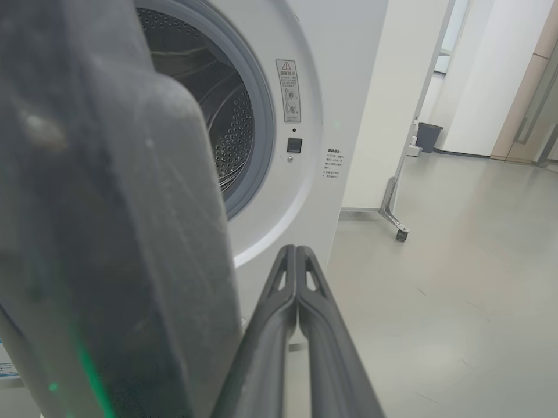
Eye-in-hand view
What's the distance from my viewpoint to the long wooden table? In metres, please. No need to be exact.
I can't spot any long wooden table.
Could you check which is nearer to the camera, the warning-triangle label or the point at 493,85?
The warning-triangle label.
